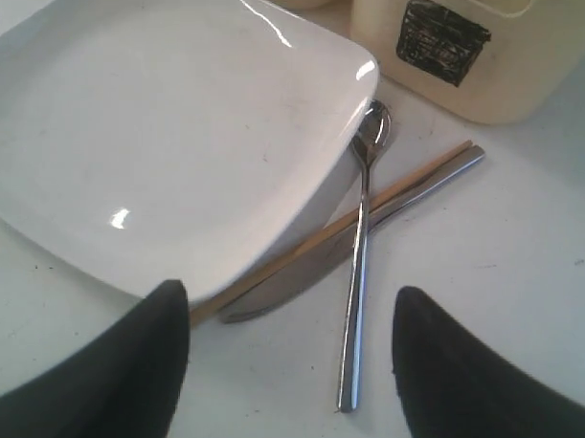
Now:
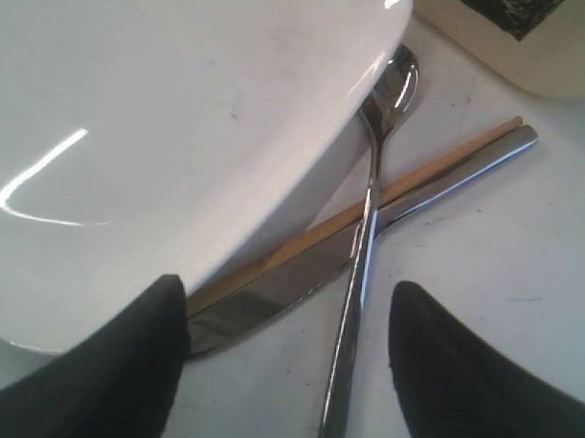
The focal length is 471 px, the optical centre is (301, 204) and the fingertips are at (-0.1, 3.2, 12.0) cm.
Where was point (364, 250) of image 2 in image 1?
[361, 241]
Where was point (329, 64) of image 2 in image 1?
[325, 119]
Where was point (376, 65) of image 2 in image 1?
[356, 116]
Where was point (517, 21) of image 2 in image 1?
[452, 74]
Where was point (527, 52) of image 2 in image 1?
[465, 94]
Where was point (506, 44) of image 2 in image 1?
[450, 91]
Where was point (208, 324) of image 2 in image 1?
[260, 293]
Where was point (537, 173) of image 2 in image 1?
[487, 178]
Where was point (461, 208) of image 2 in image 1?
[432, 208]
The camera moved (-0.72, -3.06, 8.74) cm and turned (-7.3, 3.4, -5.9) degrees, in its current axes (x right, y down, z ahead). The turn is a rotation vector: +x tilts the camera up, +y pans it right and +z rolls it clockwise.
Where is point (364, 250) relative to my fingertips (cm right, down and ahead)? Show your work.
Match in image 1: (361, 241)
Lens distortion: small
With the camera's turn undone = (361, 241) rotated by (7.3, -3.4, 5.9) degrees = (332, 185)
Shift in y = 185 − 250 = -65 px
Pixels from centre = 185 − 204 = -19 px
Depth = (focal length × move down − pixels from centre × move ahead) / shift = (471 × (-3.06) − (-19) × 8.74) / (-65) = (-1441.26 − (-166.06)) / (-65) = -1275.2 / (-65) = 19.6 cm
Right of the camera = (x − centre x) × depth / focal length = (364 − 301) × 19.6 / 471 = 2.6 cm
Down from the camera = (y − centre y) × depth / focal length = (250 − 204) × 19.6 / 471 = 1.9 cm
From the fingertips = (right, down, depth) − fingertips = (2.6, 1.9, 19.6) − (-0.1, 3.2, 12.0) = (2.7, -1.3, 7.6) cm
Is that point where the fingertips would close? no
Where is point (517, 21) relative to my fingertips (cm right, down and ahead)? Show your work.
Match in image 1: (452, 74)
Lens distortion: small
With the camera's turn undone = (452, 74) rotated by (7.3, -3.4, 5.9) degrees = (443, 25)
Shift in x = 443 − 517 = -74 px
Pixels from centre = 443 − 301 = 142 px
Depth = (focal length × move right − pixels from centre × move ahead) / shift = (471 × (-0.72) − 142 × 8.74) / (-74) = (-339.12 − 1241.08) / (-74) = -1580.2 / (-74) = 21.4 cm
Right of the camera ≈ 9.7 cm
Down from the camera ≈ -8.2 cm
From the fingertips = (right, down, depth) − fingertips = (9.7, -8.2, 21.4) − (-0.1, 3.2, 12.0) = (9.8, -11.4, 9.4) cm
Is that point where the fingertips would close? no
